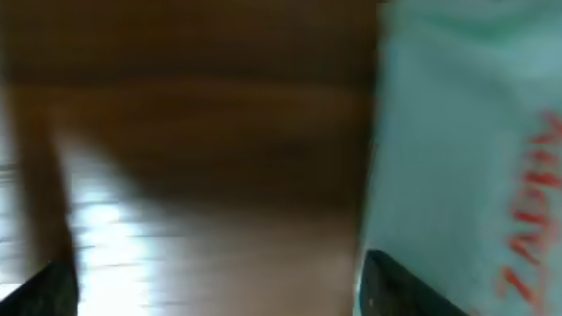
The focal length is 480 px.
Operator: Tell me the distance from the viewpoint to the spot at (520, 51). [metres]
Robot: 0.097 metres
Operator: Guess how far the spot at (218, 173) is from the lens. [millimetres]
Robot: 93 millimetres
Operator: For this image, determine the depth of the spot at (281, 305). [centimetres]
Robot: 11.2 centimetres
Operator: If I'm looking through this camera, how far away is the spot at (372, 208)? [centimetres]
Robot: 10.8 centimetres
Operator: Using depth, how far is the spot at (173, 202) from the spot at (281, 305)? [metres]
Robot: 0.038 metres
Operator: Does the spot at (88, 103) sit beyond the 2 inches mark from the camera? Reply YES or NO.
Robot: YES
